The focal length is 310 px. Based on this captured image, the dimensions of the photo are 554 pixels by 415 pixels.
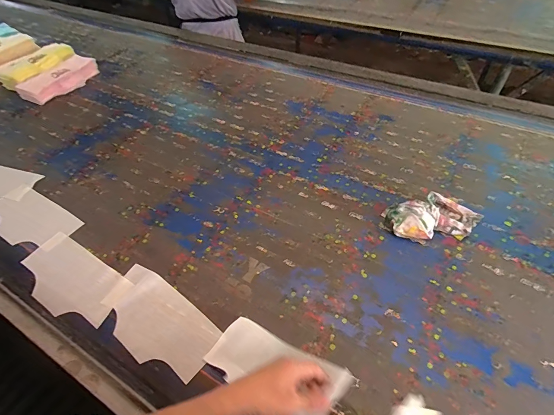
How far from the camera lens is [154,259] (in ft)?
2.330

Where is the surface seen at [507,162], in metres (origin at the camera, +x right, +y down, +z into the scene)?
(0.646, -0.125, 0.878)

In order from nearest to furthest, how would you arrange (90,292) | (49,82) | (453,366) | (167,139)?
1. (453,366)
2. (90,292)
3. (167,139)
4. (49,82)

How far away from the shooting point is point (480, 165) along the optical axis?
88.0 cm

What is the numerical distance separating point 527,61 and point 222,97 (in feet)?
4.536

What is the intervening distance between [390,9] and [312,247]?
1.618 meters

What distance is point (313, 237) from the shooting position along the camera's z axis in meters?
0.746

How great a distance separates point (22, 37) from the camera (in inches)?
55.13

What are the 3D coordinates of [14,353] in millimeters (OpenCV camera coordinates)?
(-1138, 633, 1360)

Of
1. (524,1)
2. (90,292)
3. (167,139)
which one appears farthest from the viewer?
(524,1)

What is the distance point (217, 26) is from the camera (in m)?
1.755

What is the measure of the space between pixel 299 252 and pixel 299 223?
85 mm

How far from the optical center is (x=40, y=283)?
689 mm

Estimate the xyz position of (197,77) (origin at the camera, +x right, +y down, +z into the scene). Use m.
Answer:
(-0.325, -0.535, 1.292)

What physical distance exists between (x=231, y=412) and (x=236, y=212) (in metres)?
0.481

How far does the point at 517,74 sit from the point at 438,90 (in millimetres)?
616

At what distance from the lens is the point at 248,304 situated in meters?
0.642

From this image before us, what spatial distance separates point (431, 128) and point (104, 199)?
0.993 metres

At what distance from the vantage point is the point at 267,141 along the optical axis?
990mm

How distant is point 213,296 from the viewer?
2.139 feet

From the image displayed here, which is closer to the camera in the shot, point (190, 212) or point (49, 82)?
point (190, 212)

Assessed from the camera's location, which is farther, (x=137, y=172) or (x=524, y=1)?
(x=524, y=1)
